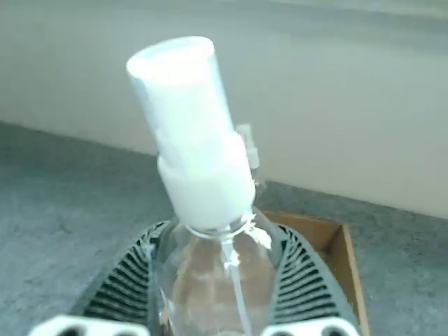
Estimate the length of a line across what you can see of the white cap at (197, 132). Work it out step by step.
Physical size ≈ 1.9 cm
Edges: (157, 145), (231, 122)
Size in pixels = √((231 - 157)² + (145 - 122)²) = 77 px
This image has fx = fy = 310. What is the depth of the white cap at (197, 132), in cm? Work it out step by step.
Depth = focal length · physical size / size in pixels = 310 · 1.9 / 77 = 7.6 cm
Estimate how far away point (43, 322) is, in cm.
27.0
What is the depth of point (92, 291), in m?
0.082
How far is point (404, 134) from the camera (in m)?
0.400
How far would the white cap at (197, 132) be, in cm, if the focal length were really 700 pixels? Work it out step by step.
Depth = focal length · physical size / size in pixels = 700 · 1.9 / 77 = 17.3 cm
